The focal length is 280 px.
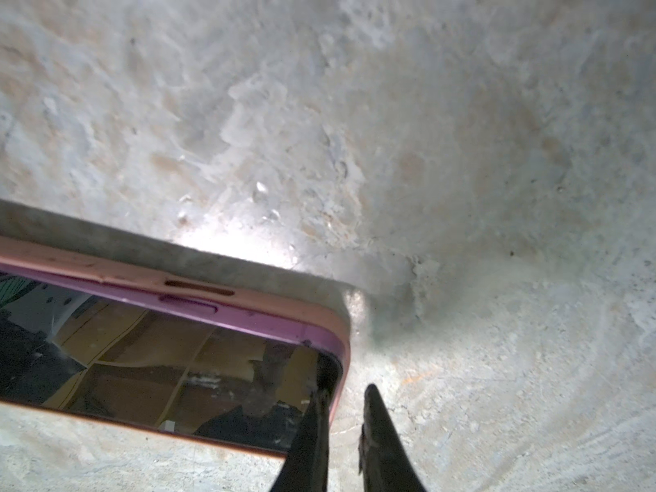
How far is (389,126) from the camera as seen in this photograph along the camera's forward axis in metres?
0.072

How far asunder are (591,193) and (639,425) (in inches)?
4.29

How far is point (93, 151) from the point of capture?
8.3cm

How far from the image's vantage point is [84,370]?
0.349 feet

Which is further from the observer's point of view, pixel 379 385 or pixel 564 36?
pixel 379 385

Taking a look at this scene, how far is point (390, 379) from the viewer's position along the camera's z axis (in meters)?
0.111

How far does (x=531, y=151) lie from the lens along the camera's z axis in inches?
2.79

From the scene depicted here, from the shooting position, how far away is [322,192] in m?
0.081

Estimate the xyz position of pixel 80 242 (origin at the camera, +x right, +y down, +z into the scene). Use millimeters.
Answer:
(-81, -1, 97)

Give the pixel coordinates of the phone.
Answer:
(132,362)

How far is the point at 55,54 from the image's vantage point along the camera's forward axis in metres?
0.073

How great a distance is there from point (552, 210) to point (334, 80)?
7.1cm

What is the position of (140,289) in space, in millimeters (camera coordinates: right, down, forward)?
(-57, 12, 88)

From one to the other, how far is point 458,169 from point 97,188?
4.20 inches

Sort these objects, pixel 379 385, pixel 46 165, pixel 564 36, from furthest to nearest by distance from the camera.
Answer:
1. pixel 379 385
2. pixel 46 165
3. pixel 564 36

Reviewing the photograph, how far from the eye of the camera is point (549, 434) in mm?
116

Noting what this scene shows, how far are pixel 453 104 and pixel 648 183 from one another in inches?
2.35
